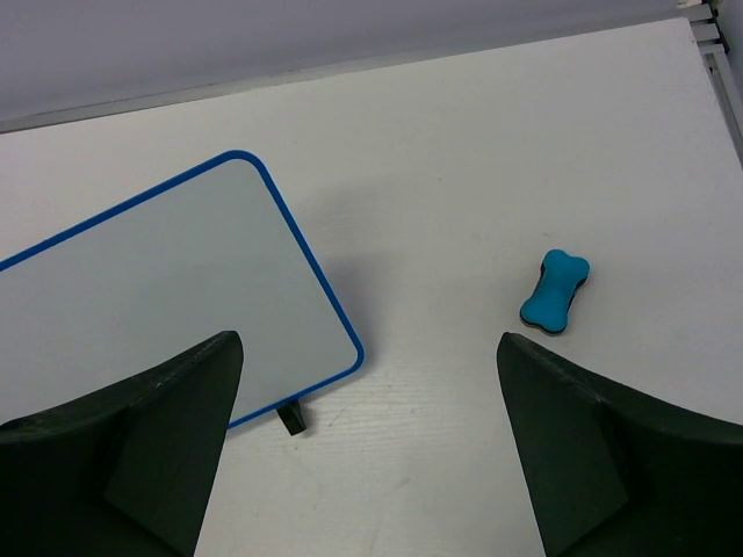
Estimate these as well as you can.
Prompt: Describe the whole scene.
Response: Two dark gripper fingers reach in from the bottom corners over a pale, mostly empty tabletop. A framed board with rounded corners lies at the left, partly out of view, with a small dark piece sticking out from under its lower edge. A small bone-shaped object sits by itself on the right side of the table.

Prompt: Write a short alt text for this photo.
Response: A robot gripper's view of a pale table with a whiteboard and a small bone-shaped object on it.

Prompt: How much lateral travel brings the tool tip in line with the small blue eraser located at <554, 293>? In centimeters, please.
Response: 16.1 centimetres to the right

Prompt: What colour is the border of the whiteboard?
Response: The border of the whiteboard is blue.

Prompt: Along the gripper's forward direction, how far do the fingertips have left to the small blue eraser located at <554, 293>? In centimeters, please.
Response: approximately 15.9 centimetres

